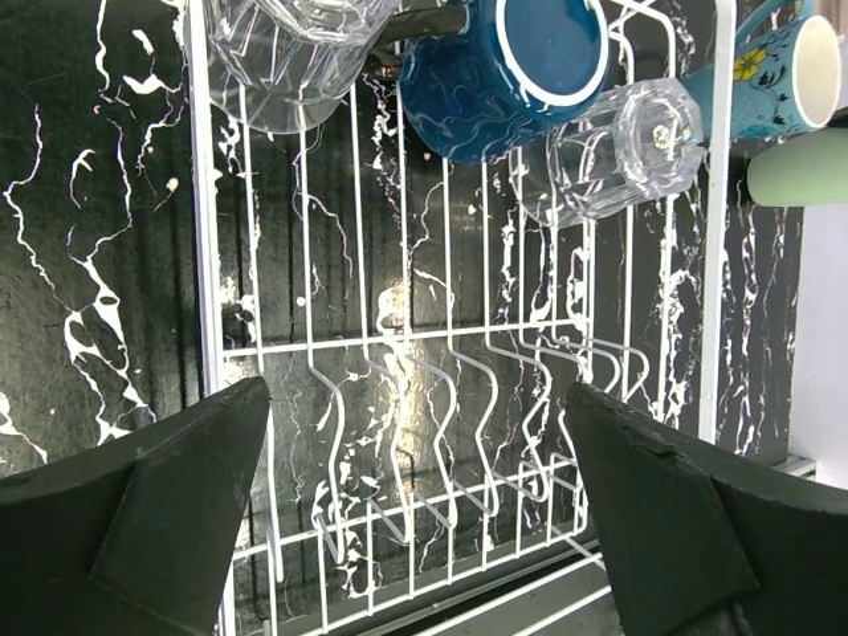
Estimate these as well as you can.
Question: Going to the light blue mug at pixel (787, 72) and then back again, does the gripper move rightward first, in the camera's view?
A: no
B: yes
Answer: B

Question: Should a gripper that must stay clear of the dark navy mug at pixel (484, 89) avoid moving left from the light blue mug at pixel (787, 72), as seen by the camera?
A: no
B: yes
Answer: B

